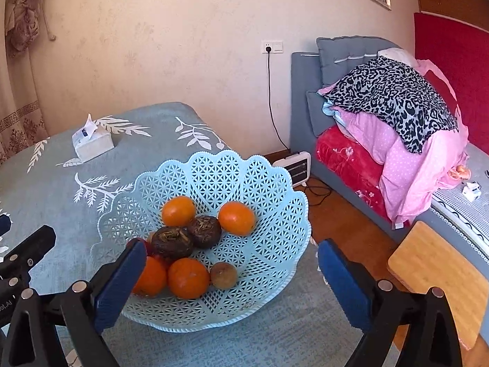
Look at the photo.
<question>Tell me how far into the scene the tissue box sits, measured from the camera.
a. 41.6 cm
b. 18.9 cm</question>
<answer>a. 41.6 cm</answer>
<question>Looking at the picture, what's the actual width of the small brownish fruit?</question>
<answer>2.4 cm</answer>
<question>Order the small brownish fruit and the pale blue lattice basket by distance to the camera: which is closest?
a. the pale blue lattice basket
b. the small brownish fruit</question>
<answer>b. the small brownish fruit</answer>
